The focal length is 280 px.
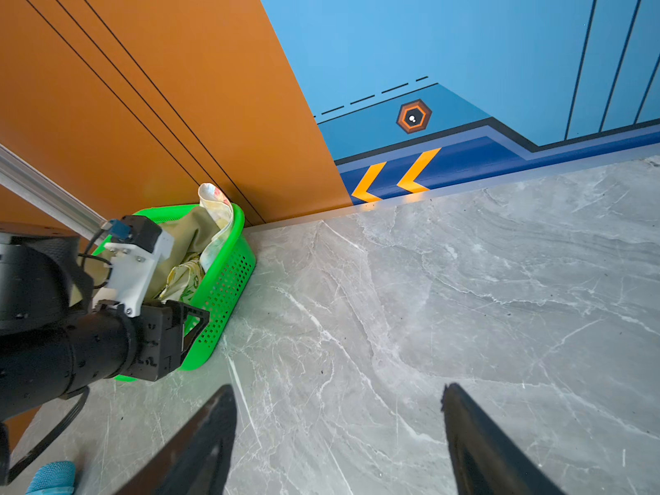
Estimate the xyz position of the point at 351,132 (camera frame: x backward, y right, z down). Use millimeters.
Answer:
(-411, 32, -161)

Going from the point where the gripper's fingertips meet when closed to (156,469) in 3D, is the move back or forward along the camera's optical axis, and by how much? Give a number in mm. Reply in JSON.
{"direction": "back", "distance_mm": 32}

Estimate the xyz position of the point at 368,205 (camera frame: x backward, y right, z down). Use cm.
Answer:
(-49.6, 6.9, -7.1)

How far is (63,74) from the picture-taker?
1.350 feet

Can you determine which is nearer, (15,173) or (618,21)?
(618,21)

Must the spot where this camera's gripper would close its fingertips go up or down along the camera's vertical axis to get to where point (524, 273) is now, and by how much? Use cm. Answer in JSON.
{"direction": "up", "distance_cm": 2.2}

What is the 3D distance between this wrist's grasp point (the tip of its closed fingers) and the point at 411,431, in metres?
0.225

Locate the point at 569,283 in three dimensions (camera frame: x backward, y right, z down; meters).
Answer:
(-0.284, 0.253, 0.035)

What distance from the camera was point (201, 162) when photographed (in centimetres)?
50.1

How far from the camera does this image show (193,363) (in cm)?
40.8

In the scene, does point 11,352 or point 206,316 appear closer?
point 11,352

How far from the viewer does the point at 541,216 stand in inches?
13.27

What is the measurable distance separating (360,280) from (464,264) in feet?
0.452

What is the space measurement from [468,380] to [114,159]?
0.657 metres

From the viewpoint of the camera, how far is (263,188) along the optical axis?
0.528 metres

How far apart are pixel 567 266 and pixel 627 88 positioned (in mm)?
217

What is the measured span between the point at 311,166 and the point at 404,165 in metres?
0.153

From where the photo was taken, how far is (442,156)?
0.416 m

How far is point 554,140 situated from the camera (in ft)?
1.220

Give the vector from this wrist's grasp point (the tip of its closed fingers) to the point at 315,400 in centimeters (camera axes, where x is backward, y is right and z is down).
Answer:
(-23.1, -2.0, 11.7)

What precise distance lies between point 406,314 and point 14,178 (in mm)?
779

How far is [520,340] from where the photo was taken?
275 millimetres

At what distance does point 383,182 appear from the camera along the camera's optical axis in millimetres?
470

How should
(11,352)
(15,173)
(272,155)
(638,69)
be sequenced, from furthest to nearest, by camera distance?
(15,173)
(272,155)
(638,69)
(11,352)

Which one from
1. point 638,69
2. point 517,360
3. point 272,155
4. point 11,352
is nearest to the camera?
point 11,352

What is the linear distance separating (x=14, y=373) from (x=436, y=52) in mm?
457

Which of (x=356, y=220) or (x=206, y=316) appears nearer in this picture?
(x=206, y=316)
